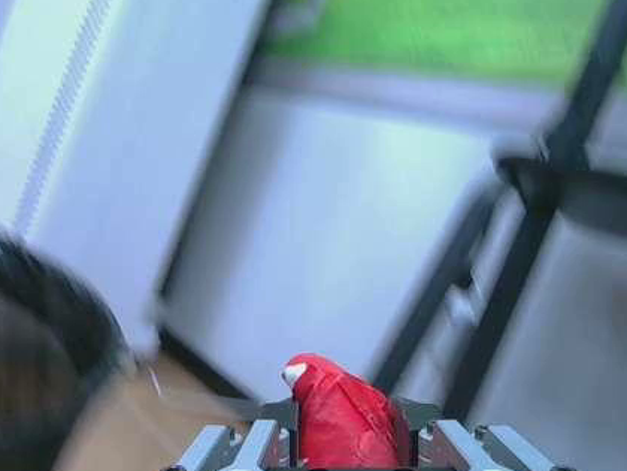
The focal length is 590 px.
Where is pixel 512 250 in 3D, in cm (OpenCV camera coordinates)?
(25.8, 2.0, 75.7)

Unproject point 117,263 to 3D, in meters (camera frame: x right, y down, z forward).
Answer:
(-0.373, 0.056, 1.112)

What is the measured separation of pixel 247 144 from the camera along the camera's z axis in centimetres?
142.7

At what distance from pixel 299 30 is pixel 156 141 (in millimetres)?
502

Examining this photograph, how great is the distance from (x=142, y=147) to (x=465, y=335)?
0.669 m

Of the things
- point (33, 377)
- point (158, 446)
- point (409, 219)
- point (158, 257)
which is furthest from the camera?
point (158, 257)

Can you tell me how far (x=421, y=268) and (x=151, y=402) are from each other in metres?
0.574

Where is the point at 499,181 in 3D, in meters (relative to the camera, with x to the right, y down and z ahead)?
(0.217, -0.062, 0.687)

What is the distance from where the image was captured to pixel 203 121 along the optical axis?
1.157 meters

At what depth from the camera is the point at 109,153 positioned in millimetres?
1046

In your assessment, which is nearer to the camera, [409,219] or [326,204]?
[409,219]

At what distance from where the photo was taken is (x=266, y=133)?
1.388 metres

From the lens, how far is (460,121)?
102.9 centimetres

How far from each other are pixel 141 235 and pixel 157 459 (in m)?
0.430

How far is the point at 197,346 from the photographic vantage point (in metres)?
1.370

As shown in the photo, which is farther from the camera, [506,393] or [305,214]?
[305,214]

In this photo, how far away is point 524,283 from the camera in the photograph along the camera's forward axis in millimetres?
752

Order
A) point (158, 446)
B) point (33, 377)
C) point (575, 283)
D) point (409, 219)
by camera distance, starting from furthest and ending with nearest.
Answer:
point (409, 219)
point (158, 446)
point (575, 283)
point (33, 377)

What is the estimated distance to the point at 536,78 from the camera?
3.123ft

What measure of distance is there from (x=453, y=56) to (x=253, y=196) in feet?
1.770

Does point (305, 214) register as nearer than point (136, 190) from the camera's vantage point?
No

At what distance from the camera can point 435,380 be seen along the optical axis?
924mm

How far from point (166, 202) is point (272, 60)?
0.500 m
